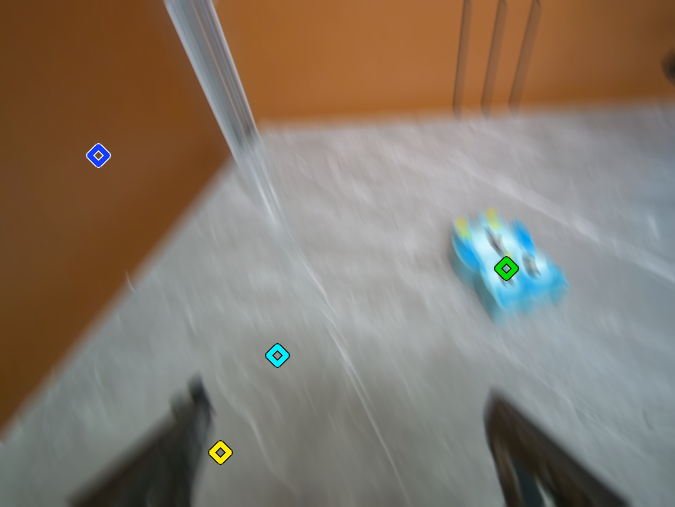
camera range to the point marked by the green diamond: 7 inches
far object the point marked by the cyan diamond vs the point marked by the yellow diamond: the point marked by the cyan diamond
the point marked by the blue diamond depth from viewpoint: 12 inches
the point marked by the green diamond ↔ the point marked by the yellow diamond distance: 8 inches
